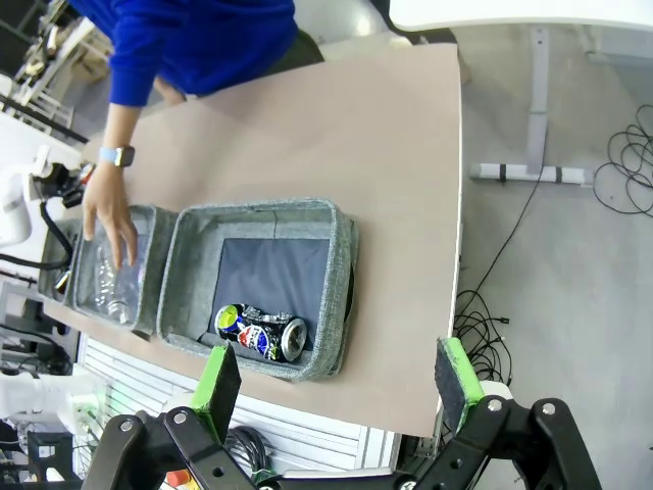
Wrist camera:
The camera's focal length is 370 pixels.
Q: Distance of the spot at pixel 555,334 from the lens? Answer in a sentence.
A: The spot at pixel 555,334 is at a depth of 1008 millimeters.
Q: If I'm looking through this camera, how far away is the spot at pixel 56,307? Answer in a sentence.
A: From the look of it, the spot at pixel 56,307 is 892 millimeters from the camera.
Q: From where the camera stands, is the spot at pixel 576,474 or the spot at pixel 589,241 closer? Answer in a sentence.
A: The nearer to the camera, of the spot at pixel 576,474 and the spot at pixel 589,241, is the spot at pixel 576,474.
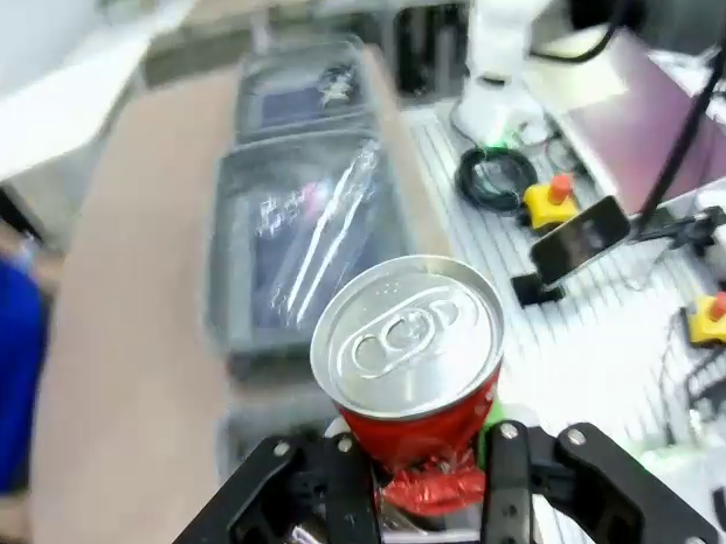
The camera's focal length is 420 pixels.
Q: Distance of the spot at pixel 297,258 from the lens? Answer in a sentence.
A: The spot at pixel 297,258 is at a depth of 531 millimeters.
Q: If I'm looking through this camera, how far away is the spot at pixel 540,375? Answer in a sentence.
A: From the look of it, the spot at pixel 540,375 is 573 millimeters from the camera.
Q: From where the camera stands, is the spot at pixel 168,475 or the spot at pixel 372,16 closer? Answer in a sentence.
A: The nearer to the camera, of the spot at pixel 168,475 and the spot at pixel 372,16, is the spot at pixel 168,475.
